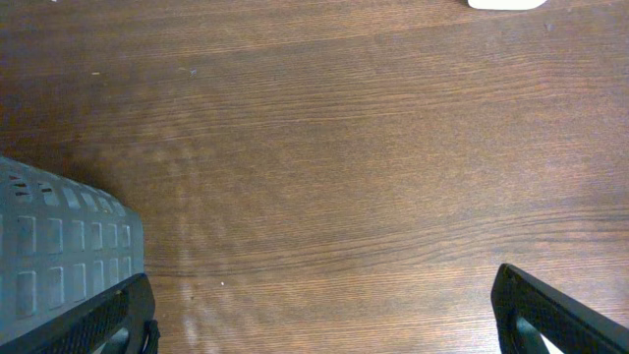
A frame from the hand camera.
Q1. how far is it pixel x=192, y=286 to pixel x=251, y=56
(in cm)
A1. I get 28.4 cm.

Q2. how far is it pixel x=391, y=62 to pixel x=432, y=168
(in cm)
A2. I get 13.9 cm.

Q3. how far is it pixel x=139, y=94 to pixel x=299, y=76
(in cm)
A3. I get 20.5 cm.

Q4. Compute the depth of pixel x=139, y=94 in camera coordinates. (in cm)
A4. Depth: 40.2 cm.

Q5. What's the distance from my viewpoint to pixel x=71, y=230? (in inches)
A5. Approximately 9.5 in.

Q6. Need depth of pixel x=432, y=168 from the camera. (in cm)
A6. The camera is 36.3 cm from pixel x=432, y=168.

